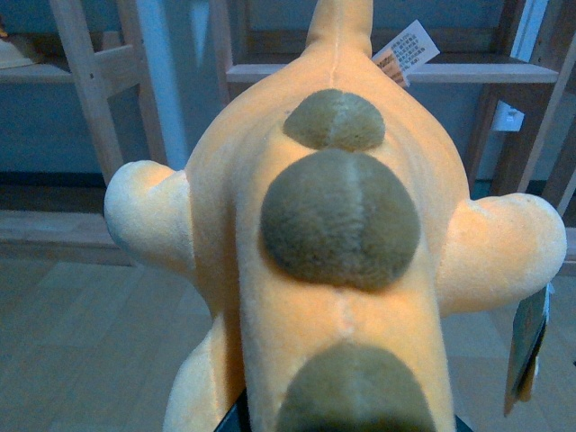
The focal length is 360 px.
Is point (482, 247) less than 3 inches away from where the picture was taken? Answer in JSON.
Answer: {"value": false}
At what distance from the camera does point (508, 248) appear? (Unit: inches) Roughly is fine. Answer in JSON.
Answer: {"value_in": 5}
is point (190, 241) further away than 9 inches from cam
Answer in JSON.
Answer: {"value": false}
